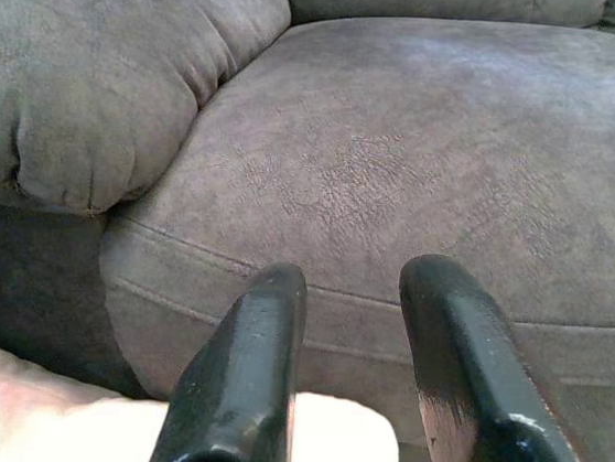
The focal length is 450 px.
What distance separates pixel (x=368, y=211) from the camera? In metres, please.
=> Pixel (x=368, y=211) sits about 0.273 meters away.
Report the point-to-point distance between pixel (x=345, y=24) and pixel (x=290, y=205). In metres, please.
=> Straight line: 0.339 meters.
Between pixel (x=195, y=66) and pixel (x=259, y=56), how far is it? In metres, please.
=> They're about 0.145 meters apart.
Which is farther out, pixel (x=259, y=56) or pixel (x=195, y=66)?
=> I'd go with pixel (x=259, y=56).
